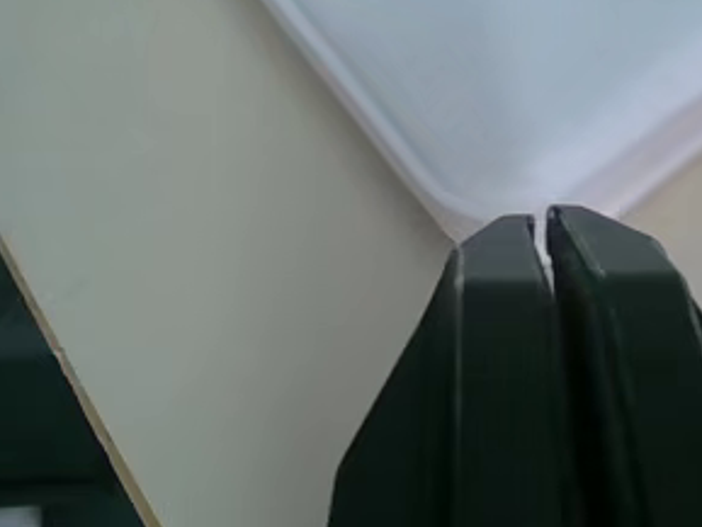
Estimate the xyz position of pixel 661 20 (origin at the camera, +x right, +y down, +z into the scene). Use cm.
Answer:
(4.3, -3.3, 12.6)

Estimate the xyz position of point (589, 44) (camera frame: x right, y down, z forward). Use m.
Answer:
(0.032, -0.030, 0.126)

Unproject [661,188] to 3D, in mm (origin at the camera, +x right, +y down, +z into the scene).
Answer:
(46, -11, 139)

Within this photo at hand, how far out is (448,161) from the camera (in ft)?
0.40

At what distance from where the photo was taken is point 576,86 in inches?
4.81

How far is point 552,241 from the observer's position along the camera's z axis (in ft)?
0.28

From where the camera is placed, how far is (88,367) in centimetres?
16.4

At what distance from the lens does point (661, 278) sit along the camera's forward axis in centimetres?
7.3

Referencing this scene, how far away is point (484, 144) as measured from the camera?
121 millimetres

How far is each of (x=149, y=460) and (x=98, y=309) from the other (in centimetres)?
2.8

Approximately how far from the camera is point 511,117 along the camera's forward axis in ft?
0.40

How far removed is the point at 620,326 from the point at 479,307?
0.035 ft

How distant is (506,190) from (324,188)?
44 millimetres

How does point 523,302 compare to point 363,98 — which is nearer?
point 523,302

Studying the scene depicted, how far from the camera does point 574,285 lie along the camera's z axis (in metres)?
0.07

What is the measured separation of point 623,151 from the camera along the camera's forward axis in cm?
12.2

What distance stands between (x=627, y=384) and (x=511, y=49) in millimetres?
73
